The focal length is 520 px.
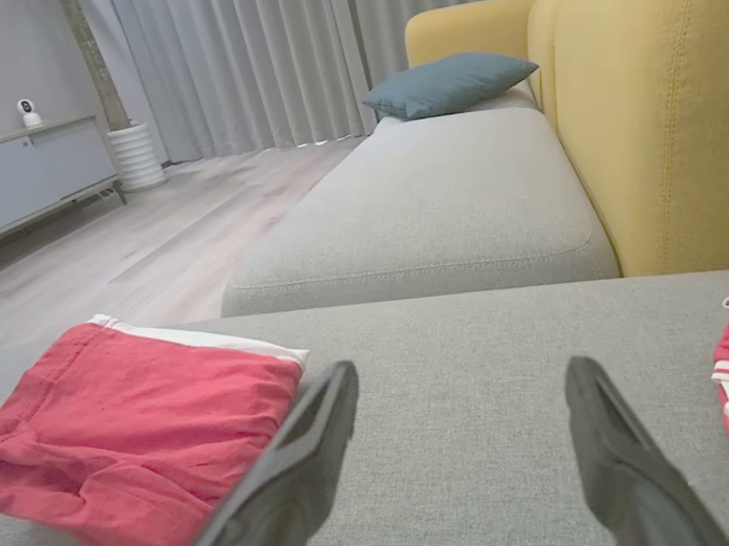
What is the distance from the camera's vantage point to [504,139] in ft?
3.750

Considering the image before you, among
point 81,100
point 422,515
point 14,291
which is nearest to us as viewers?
point 422,515

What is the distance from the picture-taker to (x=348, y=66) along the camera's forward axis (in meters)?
3.739

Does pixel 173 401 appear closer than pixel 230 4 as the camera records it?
Yes

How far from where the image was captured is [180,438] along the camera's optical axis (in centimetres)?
31.0

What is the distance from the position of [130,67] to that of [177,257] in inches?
101.22

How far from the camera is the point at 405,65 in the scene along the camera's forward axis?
3.663m

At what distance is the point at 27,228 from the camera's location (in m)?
3.110

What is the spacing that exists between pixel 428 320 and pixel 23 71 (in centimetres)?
352.2

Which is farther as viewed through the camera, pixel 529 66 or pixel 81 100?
pixel 81 100

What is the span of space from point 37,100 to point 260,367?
351.5cm

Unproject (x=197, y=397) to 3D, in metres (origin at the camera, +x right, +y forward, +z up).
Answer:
(-0.101, 0.332, -0.078)

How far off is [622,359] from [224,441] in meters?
0.259

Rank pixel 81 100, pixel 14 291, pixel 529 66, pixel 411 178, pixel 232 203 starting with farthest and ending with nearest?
pixel 81 100 > pixel 232 203 > pixel 14 291 > pixel 529 66 > pixel 411 178

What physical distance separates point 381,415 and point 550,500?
12.6 cm

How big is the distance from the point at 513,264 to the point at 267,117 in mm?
3679

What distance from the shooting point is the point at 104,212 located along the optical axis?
318.3 centimetres

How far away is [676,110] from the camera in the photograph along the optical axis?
490 millimetres

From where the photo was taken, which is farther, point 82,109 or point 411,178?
point 82,109

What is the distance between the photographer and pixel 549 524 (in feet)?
0.750

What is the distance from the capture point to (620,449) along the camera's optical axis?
0.244ft

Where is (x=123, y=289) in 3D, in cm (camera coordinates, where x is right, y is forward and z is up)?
(-80.3, 190.2, -6.5)

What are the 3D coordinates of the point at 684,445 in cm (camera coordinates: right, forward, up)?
(17.2, 24.7, -9.3)
